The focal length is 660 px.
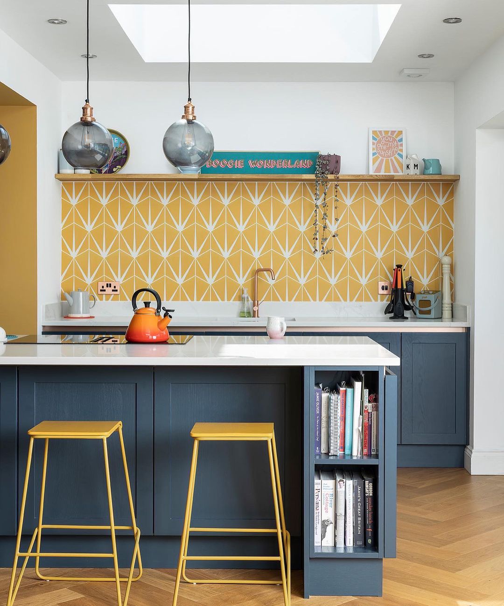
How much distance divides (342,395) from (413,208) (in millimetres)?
2656

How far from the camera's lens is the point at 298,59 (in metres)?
4.42

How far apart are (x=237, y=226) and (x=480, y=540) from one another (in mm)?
2783

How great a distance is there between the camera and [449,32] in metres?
3.81

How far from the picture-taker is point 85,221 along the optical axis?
5.00 m

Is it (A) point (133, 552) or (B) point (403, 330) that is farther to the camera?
(B) point (403, 330)

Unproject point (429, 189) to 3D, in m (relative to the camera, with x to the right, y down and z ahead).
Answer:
(1.31, -0.84, 4.91)

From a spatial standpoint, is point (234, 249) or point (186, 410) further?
point (234, 249)

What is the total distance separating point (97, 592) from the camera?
262 centimetres

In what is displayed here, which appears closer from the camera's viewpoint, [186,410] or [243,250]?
[186,410]

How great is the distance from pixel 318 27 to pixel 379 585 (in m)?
3.48

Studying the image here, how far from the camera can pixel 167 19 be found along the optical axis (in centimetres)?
444

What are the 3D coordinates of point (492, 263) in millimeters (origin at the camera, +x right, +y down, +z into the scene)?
(1562, -256, 4305)

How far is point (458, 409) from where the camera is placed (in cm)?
438

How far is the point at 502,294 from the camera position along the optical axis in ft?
14.1

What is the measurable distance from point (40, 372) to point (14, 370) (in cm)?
11

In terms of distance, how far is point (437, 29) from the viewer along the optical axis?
148 inches

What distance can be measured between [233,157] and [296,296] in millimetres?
1134

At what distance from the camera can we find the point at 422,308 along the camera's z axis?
4750mm

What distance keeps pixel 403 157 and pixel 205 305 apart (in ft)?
6.02

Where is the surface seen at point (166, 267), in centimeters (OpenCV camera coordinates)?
(-65, -27, 500)
